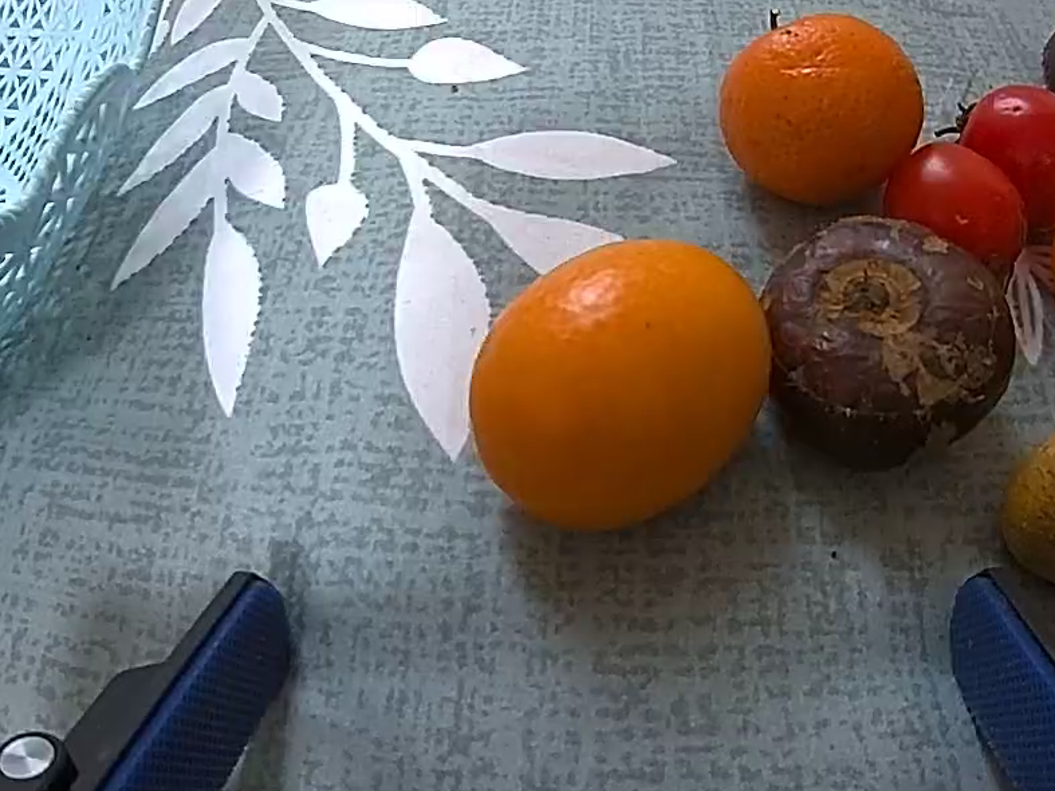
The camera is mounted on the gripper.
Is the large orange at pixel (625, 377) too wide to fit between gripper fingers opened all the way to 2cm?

yes

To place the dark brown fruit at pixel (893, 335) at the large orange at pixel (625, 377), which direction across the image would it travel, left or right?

left

